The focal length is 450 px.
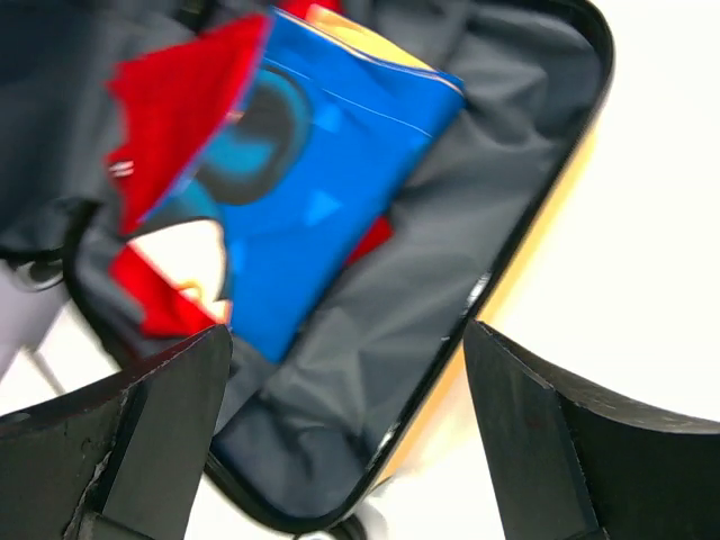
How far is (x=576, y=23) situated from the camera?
1.018 ft

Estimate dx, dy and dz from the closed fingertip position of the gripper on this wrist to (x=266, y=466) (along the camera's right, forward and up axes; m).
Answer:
(-0.069, 0.190, -0.129)

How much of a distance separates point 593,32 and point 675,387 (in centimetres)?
25.6

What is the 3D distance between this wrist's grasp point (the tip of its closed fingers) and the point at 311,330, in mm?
277

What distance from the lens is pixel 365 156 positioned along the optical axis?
1.186 ft

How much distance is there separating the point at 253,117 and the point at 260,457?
0.977ft

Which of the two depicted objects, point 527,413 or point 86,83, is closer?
point 527,413

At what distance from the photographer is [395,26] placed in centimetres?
39.3

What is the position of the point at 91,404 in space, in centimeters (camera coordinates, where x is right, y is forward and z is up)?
(-5.0, 8.1, -2.4)

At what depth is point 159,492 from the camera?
97mm

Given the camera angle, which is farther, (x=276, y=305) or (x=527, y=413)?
(x=276, y=305)

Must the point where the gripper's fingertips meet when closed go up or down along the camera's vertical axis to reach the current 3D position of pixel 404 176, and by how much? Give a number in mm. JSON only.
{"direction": "up", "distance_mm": 97}

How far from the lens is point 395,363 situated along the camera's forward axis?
39.3 centimetres

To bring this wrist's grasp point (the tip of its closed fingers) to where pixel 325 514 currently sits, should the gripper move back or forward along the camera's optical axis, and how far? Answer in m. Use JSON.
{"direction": "forward", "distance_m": 0.148}

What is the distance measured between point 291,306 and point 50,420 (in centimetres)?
30.7

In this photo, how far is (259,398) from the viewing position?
39.5 centimetres

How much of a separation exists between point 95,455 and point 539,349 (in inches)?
13.22

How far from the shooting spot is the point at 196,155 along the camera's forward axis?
43.5cm

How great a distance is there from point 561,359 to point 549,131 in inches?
7.45

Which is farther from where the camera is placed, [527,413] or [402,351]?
[402,351]

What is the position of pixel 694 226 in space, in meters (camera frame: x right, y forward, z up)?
(0.249, 0.329, 0.035)

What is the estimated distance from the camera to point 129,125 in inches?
17.69

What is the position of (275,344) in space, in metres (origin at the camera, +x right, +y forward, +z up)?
(-0.076, 0.390, -0.063)

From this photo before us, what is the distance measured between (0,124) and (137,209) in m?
0.143

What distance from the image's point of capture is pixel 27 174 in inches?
17.82
